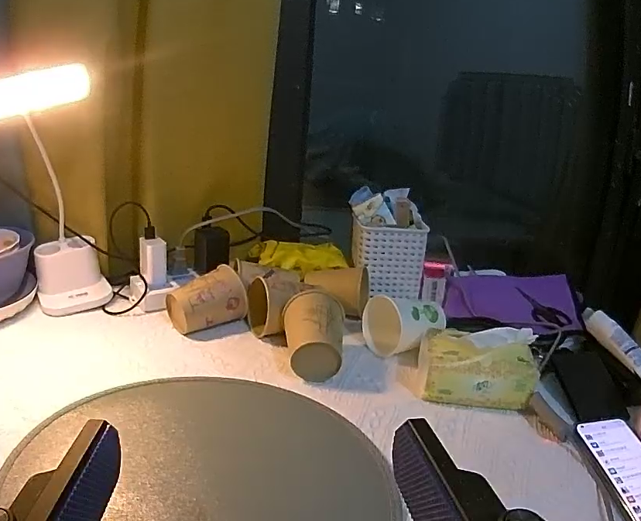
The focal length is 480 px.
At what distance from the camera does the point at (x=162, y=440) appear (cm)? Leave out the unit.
36.2

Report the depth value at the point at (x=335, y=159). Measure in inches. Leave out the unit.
37.2

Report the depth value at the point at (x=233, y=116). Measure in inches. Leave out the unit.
25.2

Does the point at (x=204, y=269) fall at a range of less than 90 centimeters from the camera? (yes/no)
Yes

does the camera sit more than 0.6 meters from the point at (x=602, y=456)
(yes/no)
No

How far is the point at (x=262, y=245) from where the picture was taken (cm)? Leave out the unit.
71.2

